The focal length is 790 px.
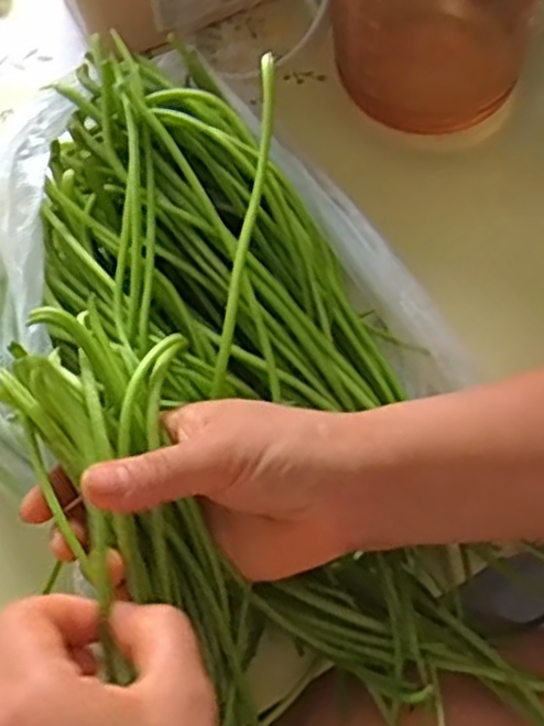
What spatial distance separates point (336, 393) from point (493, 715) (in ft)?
0.517

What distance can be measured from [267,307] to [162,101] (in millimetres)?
136

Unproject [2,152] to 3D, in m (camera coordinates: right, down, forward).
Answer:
(-0.143, -0.112, 0.419)

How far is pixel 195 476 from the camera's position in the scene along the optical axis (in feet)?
1.045

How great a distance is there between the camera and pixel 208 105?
43.8 centimetres

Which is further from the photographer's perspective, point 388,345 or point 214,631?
point 388,345

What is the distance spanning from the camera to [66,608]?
1.018 ft

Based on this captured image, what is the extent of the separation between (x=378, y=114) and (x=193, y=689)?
35.0 cm

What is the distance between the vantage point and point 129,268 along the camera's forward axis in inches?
15.91

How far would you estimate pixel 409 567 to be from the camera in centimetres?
38.6

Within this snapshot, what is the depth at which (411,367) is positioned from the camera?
0.427m

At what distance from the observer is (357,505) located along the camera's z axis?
33.7 cm

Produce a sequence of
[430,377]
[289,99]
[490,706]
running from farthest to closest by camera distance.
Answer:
[289,99]
[430,377]
[490,706]

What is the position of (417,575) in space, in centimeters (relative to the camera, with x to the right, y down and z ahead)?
(6.9, 9.8, 38.5)

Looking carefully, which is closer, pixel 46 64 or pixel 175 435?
pixel 175 435

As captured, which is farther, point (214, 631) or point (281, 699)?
point (281, 699)

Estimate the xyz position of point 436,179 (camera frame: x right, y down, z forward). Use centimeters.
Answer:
(10.5, -11.7, 48.9)

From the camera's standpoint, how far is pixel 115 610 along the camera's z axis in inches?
12.35

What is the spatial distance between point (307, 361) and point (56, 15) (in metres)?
0.355

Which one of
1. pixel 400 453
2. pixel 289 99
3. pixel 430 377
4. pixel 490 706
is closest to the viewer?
pixel 400 453

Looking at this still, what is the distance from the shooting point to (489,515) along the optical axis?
13.68 inches

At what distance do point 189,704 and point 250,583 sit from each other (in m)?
0.083

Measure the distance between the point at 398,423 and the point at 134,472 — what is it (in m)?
0.110
